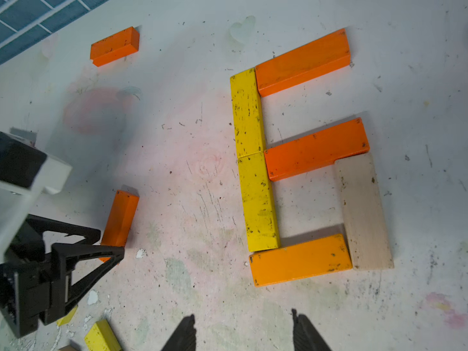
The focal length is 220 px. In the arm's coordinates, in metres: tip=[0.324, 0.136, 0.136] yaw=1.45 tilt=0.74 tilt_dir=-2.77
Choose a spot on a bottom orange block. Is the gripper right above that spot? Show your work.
Bottom orange block: pixel (318, 257)
Going straight down, the gripper lands at: (288, 281)
Offset right in the image ≈ 0.027 m
Offset up in the image ≈ 0.021 m
Image right, in the arm's axes = (cos(yaw), sin(yaw)) = (cos(1.45), sin(1.45)) = (0.121, 0.993)
Image up, in the arm's axes = (-sin(yaw), cos(yaw)) = (-0.993, 0.121)
Move = offset right × image right + offset up × image up = 0.027 × (0.121, 0.993) + 0.021 × (-0.993, 0.121) = (-0.018, 0.029) m
Target = tip + move = (0.324, 0.136) + (-0.018, 0.029) = (0.306, 0.165) m
Length of the move = √((-0.018)² + 0.029²) = 0.034 m
Lined up (within 0.02 m)? 0.034 ≥ 0.02, so no
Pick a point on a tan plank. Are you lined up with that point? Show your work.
Tan plank: pixel (355, 171)
Going straight down, the gripper lands at: (288, 281)
Offset right in the image ≈ 0.060 m
Offset up in the image ≈ 0.089 m
Image right, in the arm's axes = (cos(yaw), sin(yaw)) = (cos(1.45), sin(1.45)) = (0.121, 0.993)
Image up, in the arm's axes = (-sin(yaw), cos(yaw)) = (-0.993, 0.121)
Move = offset right × image right + offset up × image up = 0.060 × (0.121, 0.993) + 0.089 × (-0.993, 0.121) = (-0.081, 0.070) m
Target = tip + move = (0.324, 0.136) + (-0.081, 0.070) = (0.243, 0.206) m
Length of the move = √((-0.081)² + 0.070²) = 0.107 m
Lined up (within 0.02 m)? 0.107 ≥ 0.02, so no
